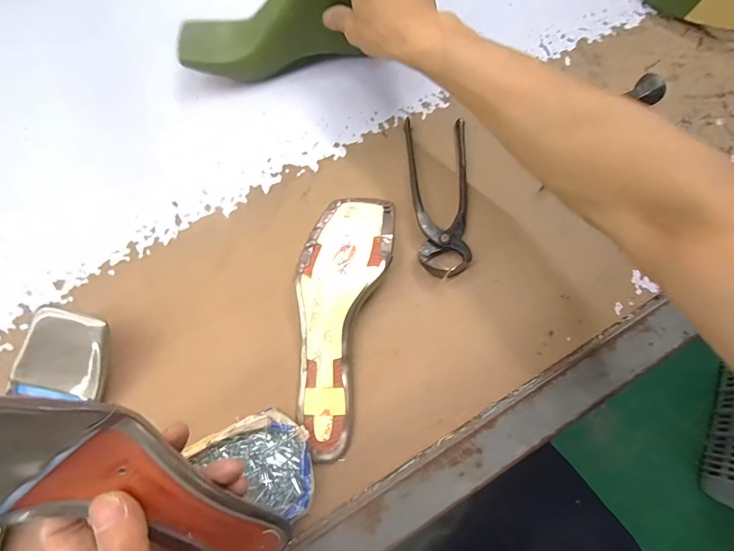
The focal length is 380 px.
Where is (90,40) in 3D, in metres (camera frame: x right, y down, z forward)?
(-0.388, -0.331, 0.524)

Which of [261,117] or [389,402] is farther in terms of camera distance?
[261,117]

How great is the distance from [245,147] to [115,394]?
0.262 meters

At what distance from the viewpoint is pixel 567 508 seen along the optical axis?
483mm

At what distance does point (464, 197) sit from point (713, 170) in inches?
7.51

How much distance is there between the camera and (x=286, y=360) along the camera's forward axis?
0.333 metres

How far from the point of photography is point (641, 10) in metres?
0.417

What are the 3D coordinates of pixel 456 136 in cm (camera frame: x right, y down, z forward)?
(9.4, -14.5, 38.3)

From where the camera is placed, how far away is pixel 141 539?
0.681 feet

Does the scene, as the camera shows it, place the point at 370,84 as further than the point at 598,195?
Yes

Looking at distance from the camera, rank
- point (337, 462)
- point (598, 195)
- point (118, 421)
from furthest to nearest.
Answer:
1. point (337, 462)
2. point (598, 195)
3. point (118, 421)

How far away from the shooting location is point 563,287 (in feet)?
1.090

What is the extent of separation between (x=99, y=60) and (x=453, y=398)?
25.42 inches

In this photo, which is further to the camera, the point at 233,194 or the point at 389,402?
the point at 233,194

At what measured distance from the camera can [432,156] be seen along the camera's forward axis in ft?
1.252

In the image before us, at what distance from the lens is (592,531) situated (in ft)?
1.544

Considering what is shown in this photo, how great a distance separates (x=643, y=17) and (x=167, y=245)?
58.4 centimetres

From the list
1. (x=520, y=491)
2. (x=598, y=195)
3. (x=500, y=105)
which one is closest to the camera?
(x=598, y=195)

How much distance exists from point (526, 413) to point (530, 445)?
0.023m

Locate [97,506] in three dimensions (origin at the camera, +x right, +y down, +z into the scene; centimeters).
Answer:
(-14.1, 12.0, 20.6)

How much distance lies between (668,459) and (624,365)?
0.871 m

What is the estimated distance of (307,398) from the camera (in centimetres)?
31.5

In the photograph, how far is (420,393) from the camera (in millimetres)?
320
